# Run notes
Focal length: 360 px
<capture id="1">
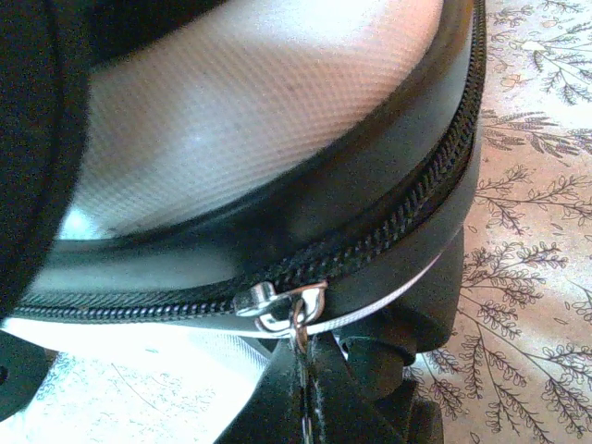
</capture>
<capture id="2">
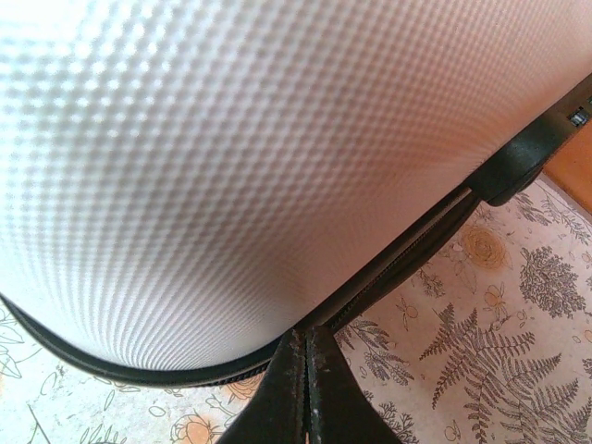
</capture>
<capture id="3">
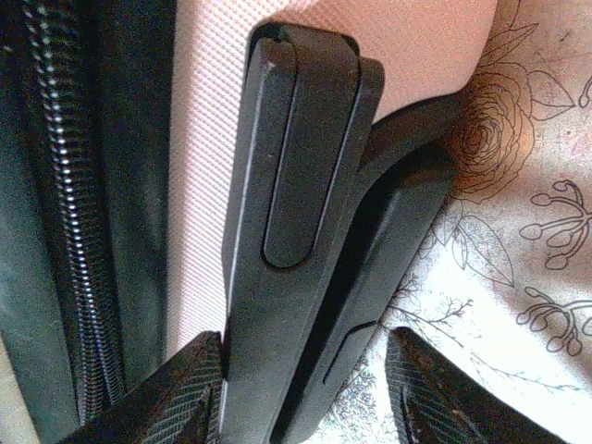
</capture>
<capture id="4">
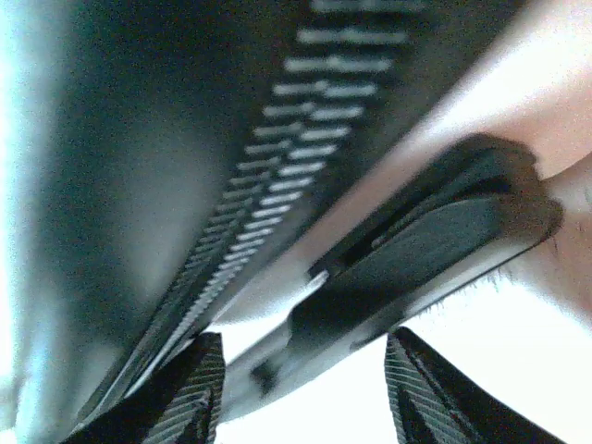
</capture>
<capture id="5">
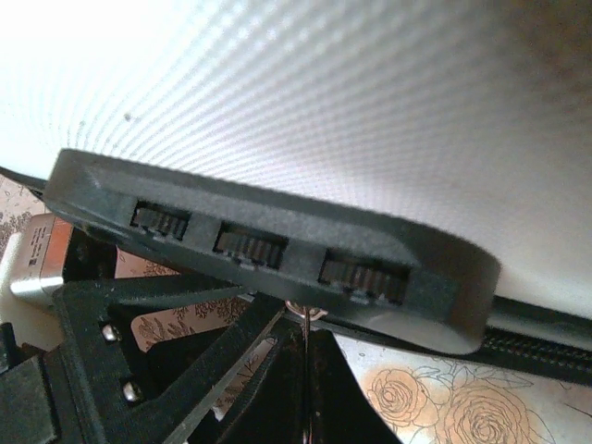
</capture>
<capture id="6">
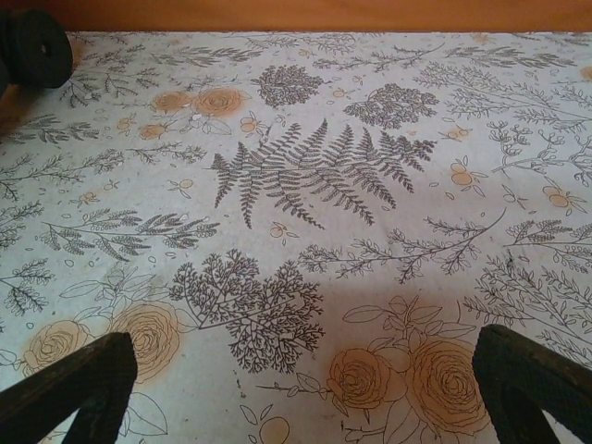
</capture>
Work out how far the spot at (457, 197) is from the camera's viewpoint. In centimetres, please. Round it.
22
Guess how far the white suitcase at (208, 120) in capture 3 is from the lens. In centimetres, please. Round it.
7
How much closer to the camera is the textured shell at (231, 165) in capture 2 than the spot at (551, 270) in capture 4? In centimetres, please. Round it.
5
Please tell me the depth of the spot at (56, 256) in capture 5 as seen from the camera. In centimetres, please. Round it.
16
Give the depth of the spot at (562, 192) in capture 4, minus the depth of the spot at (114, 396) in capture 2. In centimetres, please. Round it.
-8
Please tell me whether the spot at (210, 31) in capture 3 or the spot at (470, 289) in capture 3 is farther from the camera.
spot at (470, 289) in capture 3
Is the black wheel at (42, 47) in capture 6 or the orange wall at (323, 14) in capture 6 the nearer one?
black wheel
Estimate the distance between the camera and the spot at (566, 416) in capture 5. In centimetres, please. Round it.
16
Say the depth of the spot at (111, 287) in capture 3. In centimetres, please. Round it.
10
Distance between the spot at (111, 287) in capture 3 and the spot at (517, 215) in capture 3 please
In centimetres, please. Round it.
11
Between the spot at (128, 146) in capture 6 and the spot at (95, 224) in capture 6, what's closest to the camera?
spot at (95, 224) in capture 6
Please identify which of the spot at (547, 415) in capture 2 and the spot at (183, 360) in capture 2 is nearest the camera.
spot at (183, 360) in capture 2
